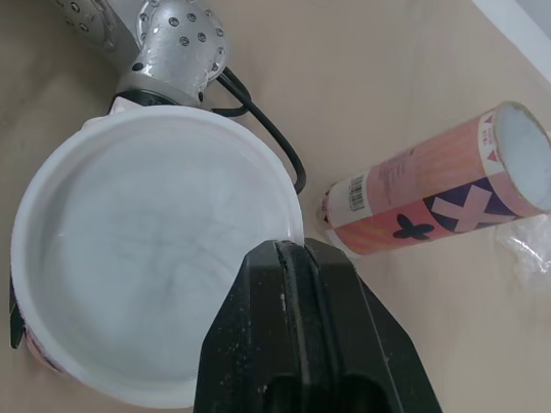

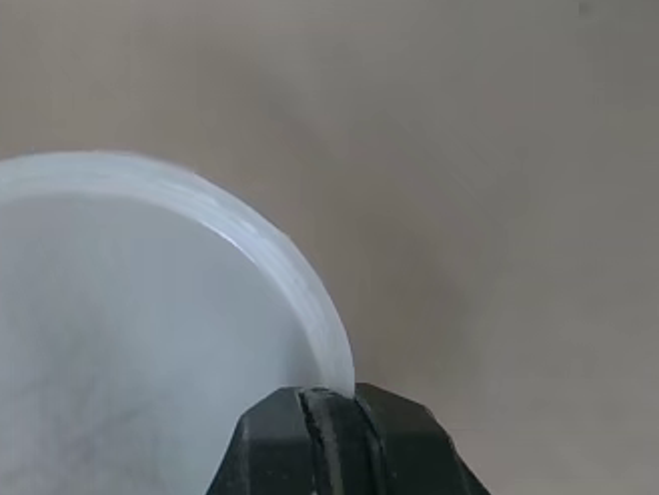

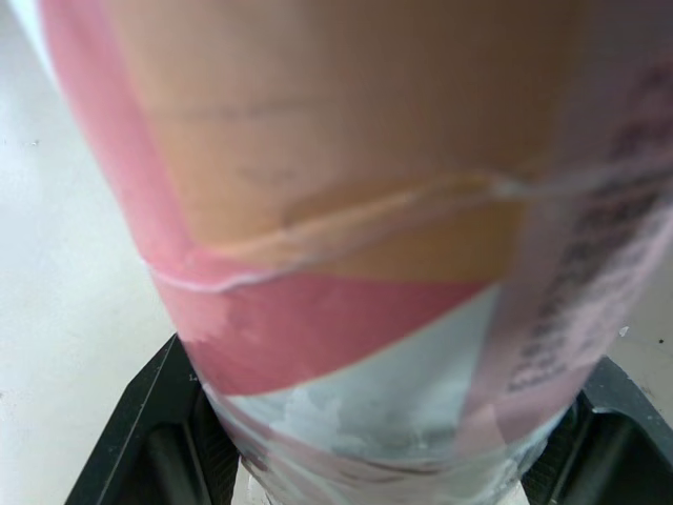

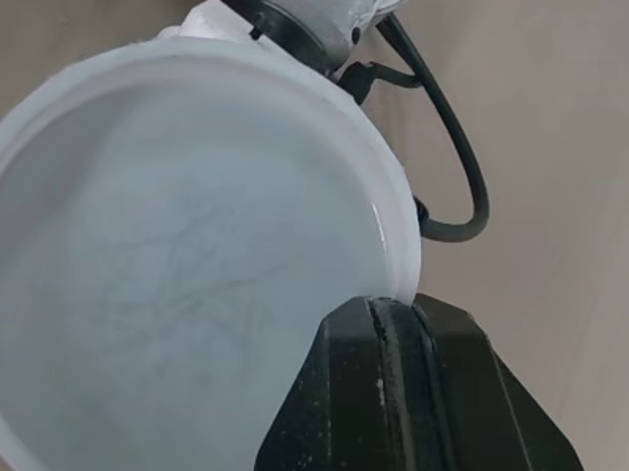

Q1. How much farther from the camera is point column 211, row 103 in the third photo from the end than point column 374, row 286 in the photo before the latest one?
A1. 5.5 cm

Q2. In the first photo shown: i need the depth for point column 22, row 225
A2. About 8.7 cm

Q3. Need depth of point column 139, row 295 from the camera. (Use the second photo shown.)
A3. About 9.8 cm

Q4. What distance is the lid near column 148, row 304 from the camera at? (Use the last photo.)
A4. About 10.9 cm

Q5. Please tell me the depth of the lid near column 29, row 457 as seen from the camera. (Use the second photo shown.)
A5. About 9.7 cm

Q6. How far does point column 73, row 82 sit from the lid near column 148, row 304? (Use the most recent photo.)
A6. About 3.9 cm

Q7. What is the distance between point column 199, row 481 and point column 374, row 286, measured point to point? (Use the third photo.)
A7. About 4.5 cm

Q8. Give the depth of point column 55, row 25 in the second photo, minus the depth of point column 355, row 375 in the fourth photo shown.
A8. 3.9 cm

